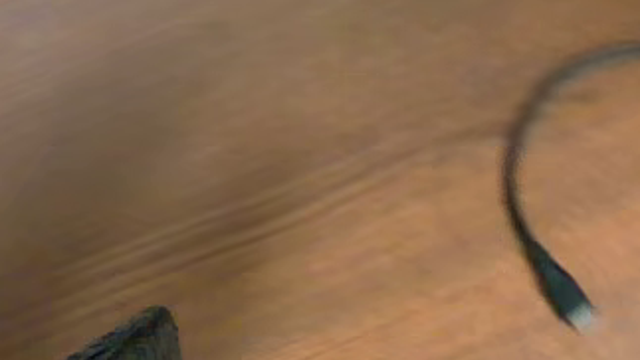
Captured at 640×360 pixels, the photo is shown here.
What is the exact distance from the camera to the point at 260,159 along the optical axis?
39.9cm

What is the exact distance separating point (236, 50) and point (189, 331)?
0.18 meters

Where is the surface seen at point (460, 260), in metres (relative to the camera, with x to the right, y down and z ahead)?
(0.075, 0.042, 0.339)

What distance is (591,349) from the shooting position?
0.30 metres

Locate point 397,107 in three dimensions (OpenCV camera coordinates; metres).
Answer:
(0.047, -0.044, 0.384)

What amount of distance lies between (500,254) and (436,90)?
0.11 meters

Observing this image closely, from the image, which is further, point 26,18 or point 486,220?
point 26,18

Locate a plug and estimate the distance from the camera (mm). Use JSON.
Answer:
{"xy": [565, 299], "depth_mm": 311}

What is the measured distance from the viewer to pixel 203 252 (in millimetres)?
387

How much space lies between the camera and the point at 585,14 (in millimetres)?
369

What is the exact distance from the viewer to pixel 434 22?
399 mm

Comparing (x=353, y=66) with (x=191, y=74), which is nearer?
(x=353, y=66)

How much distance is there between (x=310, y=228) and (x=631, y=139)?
186 millimetres

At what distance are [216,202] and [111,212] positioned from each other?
0.07 m

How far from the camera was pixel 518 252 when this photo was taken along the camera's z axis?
1.084 feet

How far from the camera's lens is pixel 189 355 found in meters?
0.37

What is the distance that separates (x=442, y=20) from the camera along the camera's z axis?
398 mm
